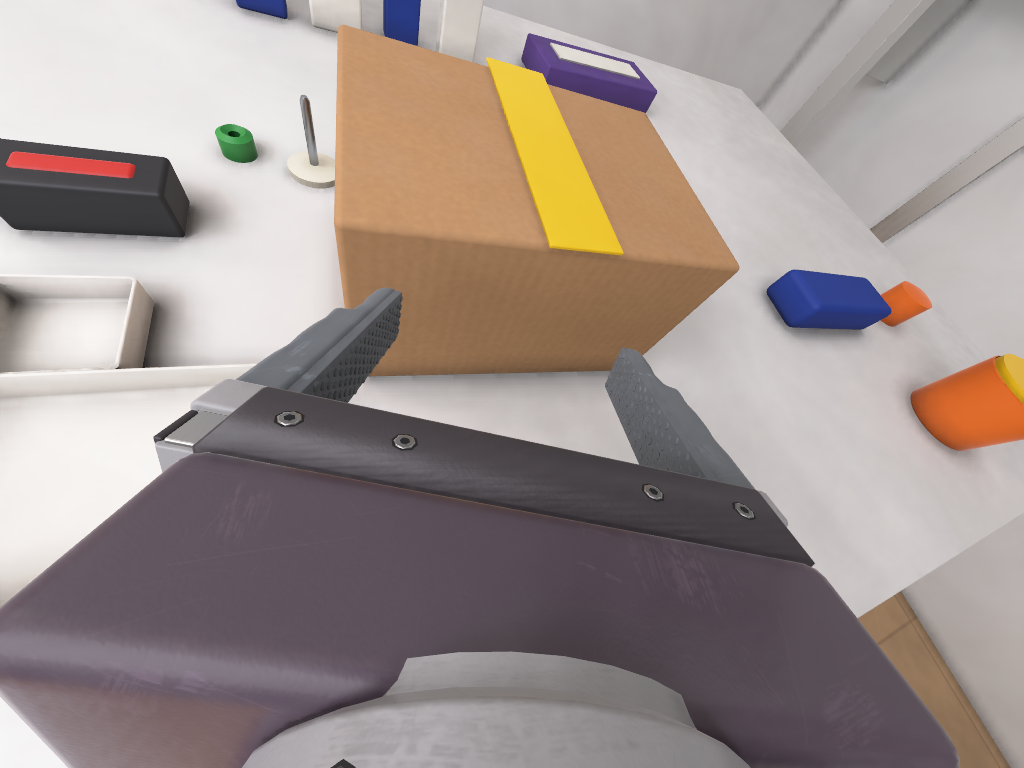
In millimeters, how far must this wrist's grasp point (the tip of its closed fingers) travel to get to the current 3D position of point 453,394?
200

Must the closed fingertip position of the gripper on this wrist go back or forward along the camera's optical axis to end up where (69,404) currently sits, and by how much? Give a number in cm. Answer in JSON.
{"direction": "forward", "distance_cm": 8.5}

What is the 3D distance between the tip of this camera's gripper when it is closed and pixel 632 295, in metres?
0.178

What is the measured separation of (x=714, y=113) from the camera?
3.464 feet

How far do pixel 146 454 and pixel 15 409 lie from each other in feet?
0.295

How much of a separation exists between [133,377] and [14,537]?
11.4 cm

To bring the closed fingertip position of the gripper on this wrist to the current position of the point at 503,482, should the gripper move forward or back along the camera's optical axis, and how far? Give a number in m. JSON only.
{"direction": "back", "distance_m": 0.119}

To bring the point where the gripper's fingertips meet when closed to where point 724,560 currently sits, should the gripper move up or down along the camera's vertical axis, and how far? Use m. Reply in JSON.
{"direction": "down", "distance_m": 0.052}

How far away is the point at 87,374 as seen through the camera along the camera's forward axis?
0.840 ft

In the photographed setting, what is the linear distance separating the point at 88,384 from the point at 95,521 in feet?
0.325

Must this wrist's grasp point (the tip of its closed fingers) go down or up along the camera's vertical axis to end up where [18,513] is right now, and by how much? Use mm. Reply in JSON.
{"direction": "down", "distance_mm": 105}

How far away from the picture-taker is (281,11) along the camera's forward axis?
1.940 ft

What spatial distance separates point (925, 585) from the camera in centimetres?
132.5

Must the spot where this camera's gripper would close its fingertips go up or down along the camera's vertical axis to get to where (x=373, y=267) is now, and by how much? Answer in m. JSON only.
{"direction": "up", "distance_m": 0.053}

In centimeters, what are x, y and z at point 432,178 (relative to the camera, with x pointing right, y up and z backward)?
(-5.3, 13.7, -24.2)

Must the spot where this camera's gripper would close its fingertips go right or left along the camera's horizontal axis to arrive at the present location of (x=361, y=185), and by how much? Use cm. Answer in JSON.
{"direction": "left", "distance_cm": 9.0}

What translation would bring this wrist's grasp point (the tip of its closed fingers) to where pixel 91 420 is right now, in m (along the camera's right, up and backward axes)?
(-0.311, -0.048, -0.084)

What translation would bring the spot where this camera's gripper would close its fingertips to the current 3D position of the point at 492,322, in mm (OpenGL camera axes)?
(-16, 31, -127)

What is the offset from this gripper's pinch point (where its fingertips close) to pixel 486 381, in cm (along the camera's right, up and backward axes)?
(-2.7, -1.9, -20.8)

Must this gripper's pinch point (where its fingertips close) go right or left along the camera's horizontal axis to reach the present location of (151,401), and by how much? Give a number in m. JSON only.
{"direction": "left", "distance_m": 0.283}
